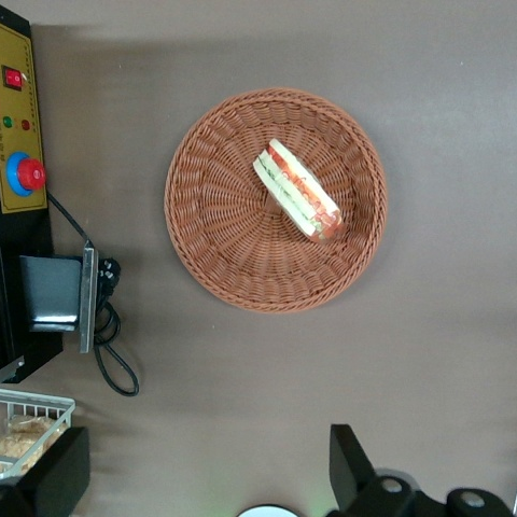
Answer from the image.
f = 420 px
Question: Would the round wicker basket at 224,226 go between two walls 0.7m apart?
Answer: yes

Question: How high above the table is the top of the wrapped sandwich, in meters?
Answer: approximately 0.127m

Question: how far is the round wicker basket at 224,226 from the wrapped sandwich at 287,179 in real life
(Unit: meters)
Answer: approximately 0.135m

